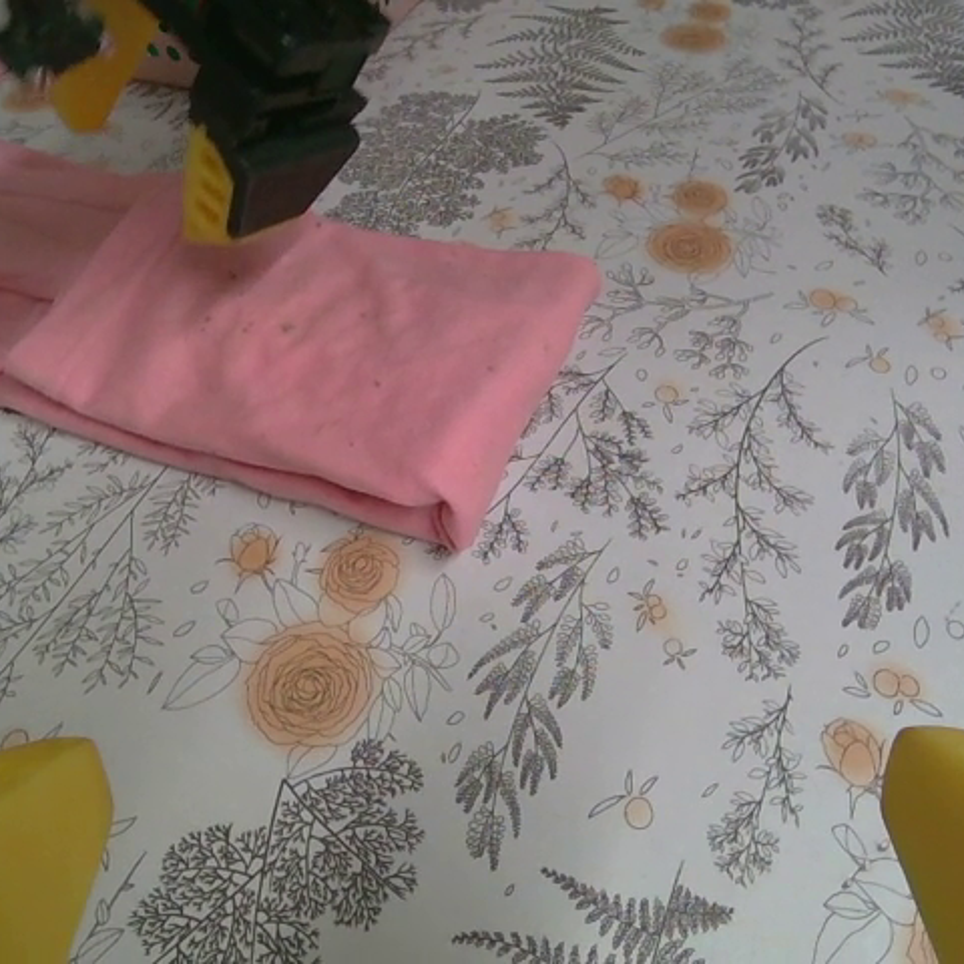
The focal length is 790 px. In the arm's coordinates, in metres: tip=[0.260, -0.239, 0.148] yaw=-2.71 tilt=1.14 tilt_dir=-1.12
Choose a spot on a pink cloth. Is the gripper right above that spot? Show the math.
Pink cloth: pixel (358, 372)
Where the gripper would land: (518, 950)
Offset right in the picture ≈ -0.051 m
Offset up in the picture ≈ 0.179 m
Picture right, in the arm's axes = (cos(yaw), sin(yaw)) = (cos(-2.71), sin(-2.71)) = (-0.908, -0.418)
Picture up, in the arm's axes = (-sin(yaw), cos(yaw)) = (0.418, -0.908)
Move = offset right × picture right + offset up × picture up = -0.051 × (-0.908, -0.418) + 0.179 × (0.418, -0.908) = (0.121, -0.141) m
New position = tip + move = (0.260, -0.239) + (0.121, -0.141) = (0.381, -0.380) m
Distance to move = √(0.121² + (-0.141)²) = 0.186 m
Lined up (within 0.02 m)? 0.186 ≥ 0.02, so no
